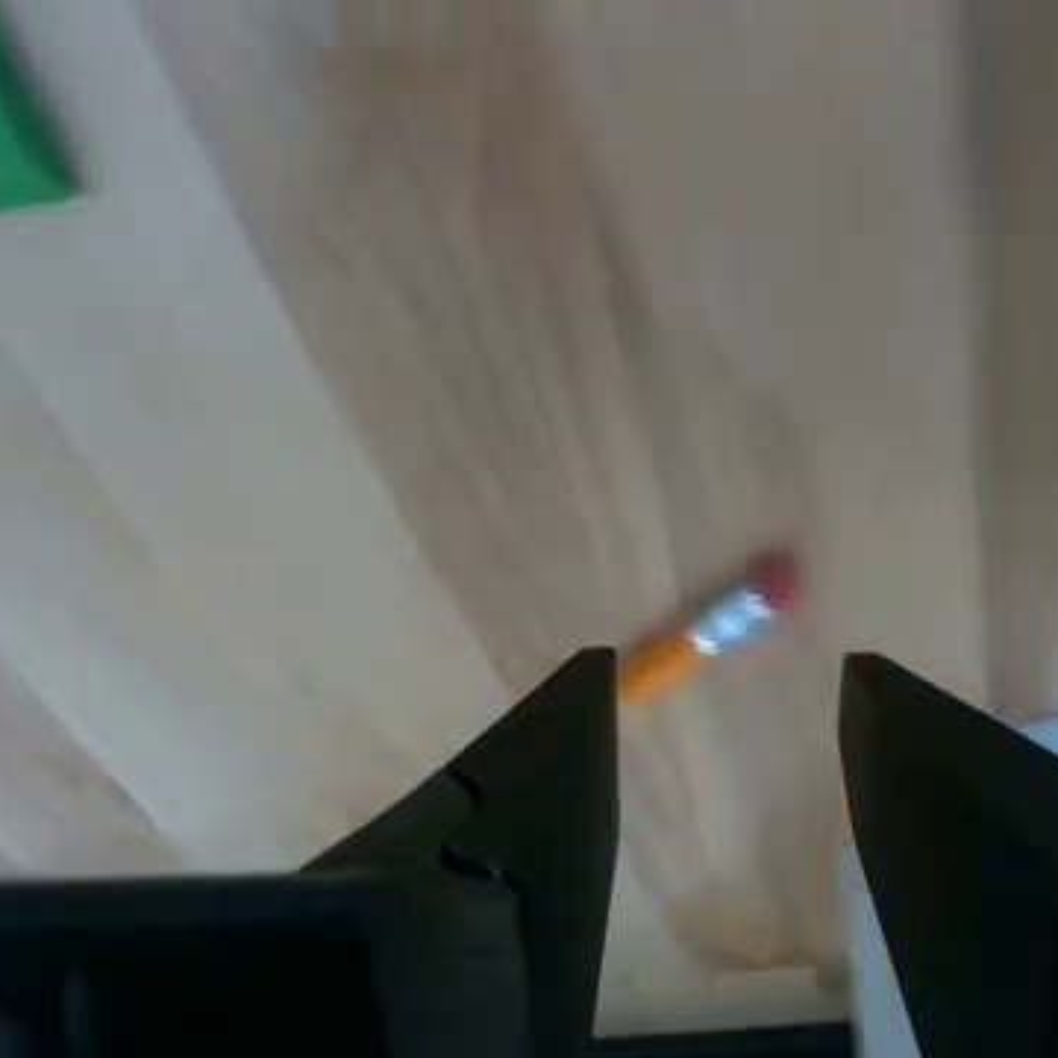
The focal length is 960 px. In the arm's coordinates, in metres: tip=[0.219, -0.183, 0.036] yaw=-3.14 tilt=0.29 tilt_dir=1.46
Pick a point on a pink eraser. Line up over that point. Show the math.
Pink eraser: at (774, 580)
Where the gripper would land: (735, 486)
Gap right in the image ≈ 0.007 m
Gap up in the image ≈ -0.018 m
Image right, in the arm's axes = (cos(yaw), sin(yaw)) = (cos(-3.14), sin(-3.14)) = (-1.000, -0.002)
Image up, in the arm's axes = (-sin(yaw), cos(yaw)) = (0.002, -1.000)
Move = gap right * image right + gap up * image up = 0.007 * (-1.000, -0.002) + (-0.018) * (0.002, -1.000) = (-0.007, 0.018) m
Goal = tip + move = (0.219, -0.183) + (-0.007, 0.018) = (0.212, -0.165) m
Length of the move = sqrt((-0.007)^2 + 0.018^2) = 0.019 m
Lined up before moving (within 0.02 m)? 0.019 < 0.02, so yes
